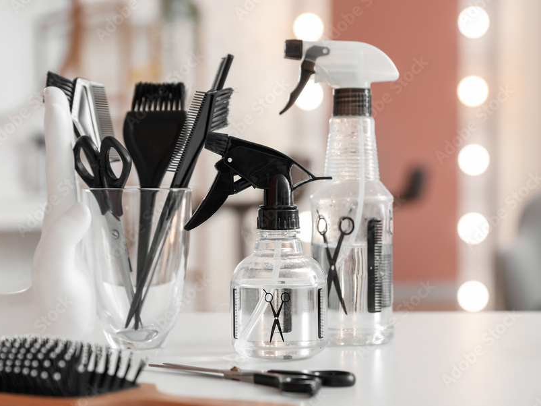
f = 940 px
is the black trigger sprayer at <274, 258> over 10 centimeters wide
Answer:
No
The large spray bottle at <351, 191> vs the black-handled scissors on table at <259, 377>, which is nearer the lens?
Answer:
The black-handled scissors on table is closest.
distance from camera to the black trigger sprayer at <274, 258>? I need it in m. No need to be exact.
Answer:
Roughly 0.68 meters.
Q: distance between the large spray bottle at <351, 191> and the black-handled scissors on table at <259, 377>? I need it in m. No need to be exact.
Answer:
Best guess: 0.19 meters.
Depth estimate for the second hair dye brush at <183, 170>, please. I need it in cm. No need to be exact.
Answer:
Estimated at 70 centimeters.
